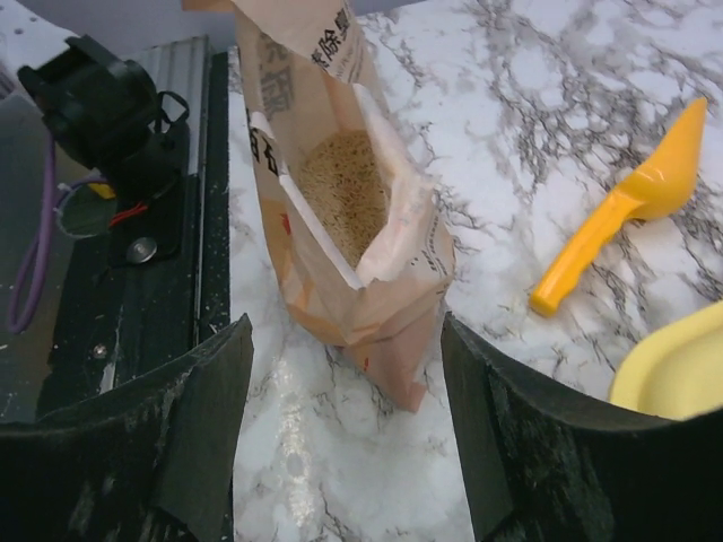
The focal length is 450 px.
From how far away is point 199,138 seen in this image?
506mm

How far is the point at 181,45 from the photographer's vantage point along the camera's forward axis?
0.625 meters

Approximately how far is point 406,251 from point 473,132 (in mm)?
324

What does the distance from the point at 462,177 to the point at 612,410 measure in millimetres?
369

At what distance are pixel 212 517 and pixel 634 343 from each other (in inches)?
12.23

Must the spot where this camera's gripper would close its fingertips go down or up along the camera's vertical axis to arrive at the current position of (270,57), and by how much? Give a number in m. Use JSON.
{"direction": "up", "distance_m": 0.117}

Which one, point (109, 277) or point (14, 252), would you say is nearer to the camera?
point (109, 277)

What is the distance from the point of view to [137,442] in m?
0.074

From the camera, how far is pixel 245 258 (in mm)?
404

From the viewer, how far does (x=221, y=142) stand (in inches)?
19.81

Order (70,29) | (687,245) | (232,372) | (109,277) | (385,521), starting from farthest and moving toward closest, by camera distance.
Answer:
(70,29)
(109,277)
(687,245)
(385,521)
(232,372)

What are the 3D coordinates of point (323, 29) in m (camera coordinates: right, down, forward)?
(-0.019, -0.111, 0.201)

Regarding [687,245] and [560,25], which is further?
[560,25]

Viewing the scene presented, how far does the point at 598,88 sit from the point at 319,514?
481 mm

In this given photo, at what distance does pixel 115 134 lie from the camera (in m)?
0.367

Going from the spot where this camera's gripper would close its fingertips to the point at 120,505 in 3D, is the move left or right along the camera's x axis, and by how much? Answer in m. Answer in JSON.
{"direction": "left", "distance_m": 0.032}

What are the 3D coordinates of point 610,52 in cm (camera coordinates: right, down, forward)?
(27.6, -24.8, 49.2)

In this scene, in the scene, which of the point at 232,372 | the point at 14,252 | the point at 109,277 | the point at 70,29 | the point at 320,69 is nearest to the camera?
the point at 232,372

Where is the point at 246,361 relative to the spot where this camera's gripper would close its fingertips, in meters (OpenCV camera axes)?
(-0.032, 0.009, -0.007)

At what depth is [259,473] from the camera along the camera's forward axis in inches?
11.97

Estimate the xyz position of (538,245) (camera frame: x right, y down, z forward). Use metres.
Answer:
(0.146, -0.023, 0.371)

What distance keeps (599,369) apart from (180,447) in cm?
30.1

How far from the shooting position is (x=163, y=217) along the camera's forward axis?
1.440ft

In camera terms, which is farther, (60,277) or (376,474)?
(60,277)

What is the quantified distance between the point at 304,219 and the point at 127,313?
0.301m

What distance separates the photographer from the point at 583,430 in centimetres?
5.7

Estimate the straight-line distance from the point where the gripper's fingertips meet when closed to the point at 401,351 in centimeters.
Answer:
12.5
